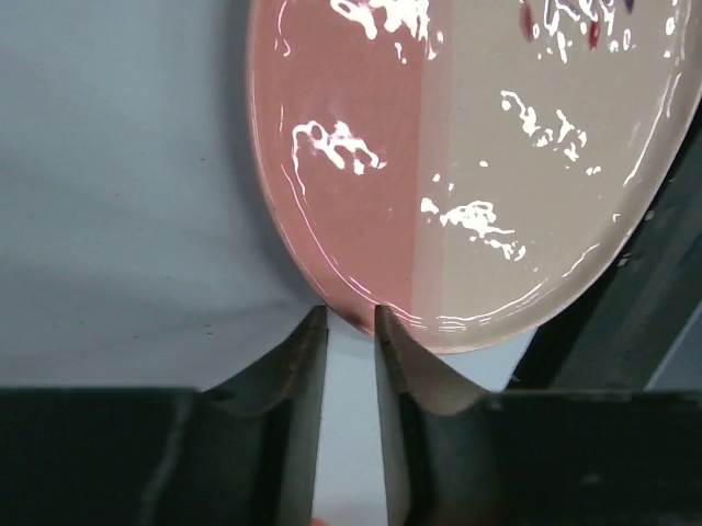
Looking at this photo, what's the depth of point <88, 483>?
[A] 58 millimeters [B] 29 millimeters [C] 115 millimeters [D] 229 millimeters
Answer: B
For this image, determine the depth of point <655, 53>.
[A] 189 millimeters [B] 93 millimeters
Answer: A
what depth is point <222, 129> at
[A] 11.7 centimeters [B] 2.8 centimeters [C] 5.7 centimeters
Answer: A
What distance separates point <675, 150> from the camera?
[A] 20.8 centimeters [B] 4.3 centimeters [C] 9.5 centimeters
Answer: A
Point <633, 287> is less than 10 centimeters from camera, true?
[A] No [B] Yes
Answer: A
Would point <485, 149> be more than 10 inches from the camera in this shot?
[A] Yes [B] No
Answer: B
